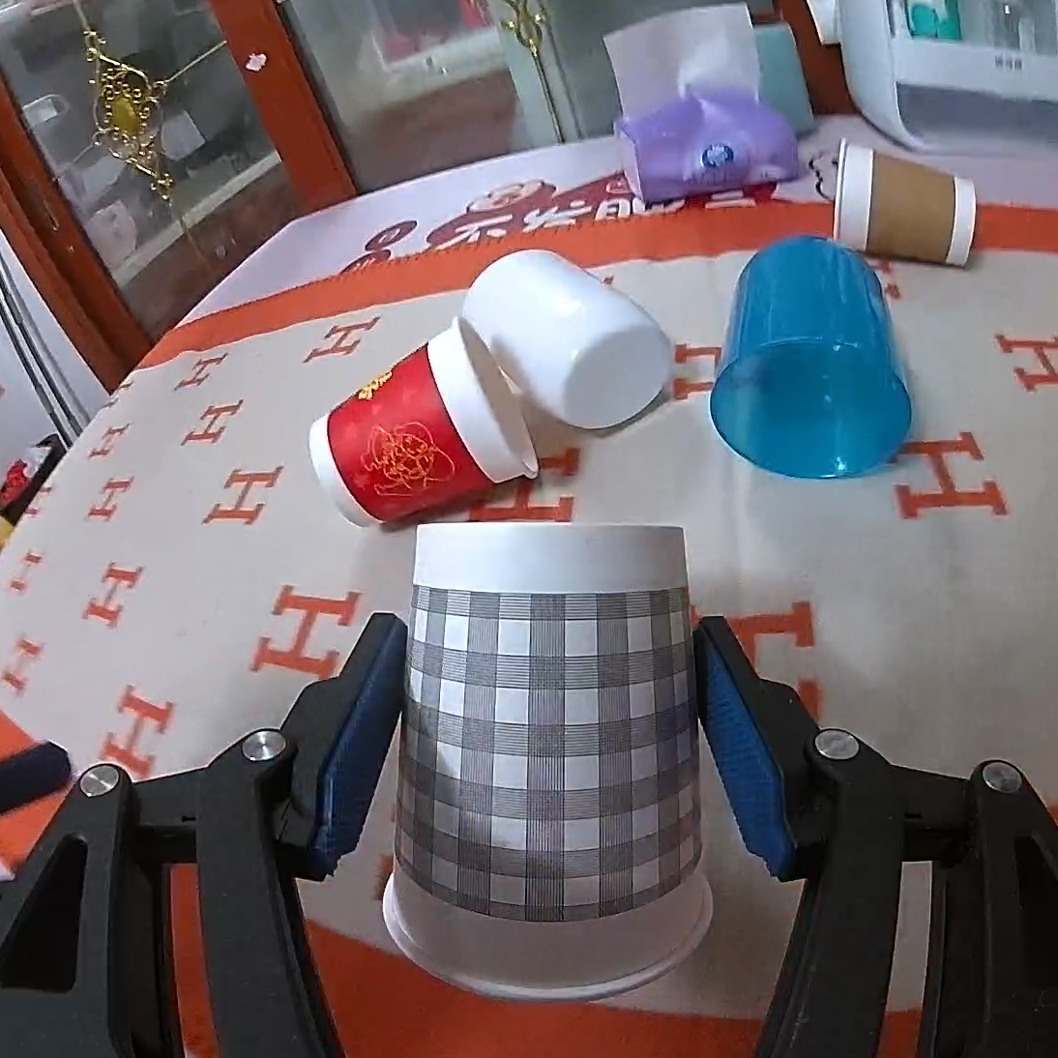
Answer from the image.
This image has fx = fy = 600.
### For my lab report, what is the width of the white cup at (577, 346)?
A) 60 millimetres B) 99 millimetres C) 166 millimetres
A

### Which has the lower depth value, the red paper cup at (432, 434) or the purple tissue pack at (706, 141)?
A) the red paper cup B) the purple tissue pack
A

